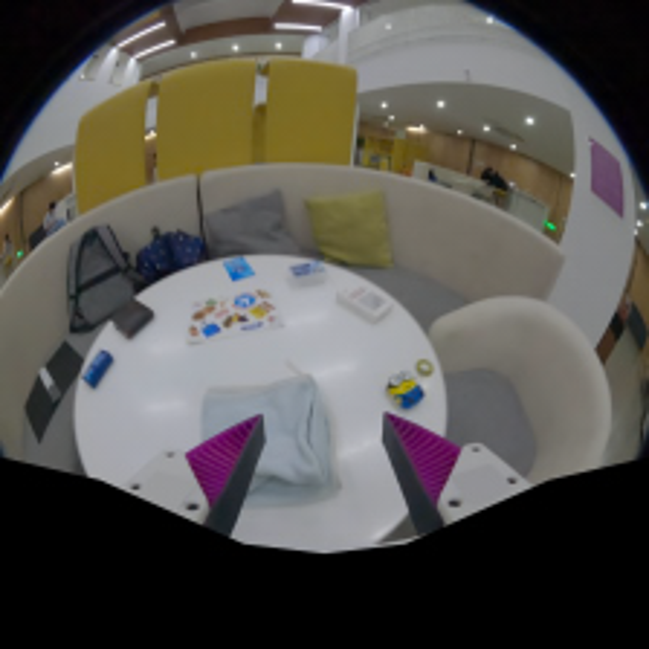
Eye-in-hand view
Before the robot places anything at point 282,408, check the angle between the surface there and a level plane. 7°
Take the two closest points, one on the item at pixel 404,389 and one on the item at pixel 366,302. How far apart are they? 158 mm
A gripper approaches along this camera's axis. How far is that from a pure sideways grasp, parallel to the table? 42°
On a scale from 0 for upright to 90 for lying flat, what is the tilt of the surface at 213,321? 90°
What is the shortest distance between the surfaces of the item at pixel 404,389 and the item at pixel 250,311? 260 mm
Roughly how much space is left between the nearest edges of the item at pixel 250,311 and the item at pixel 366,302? 144 mm
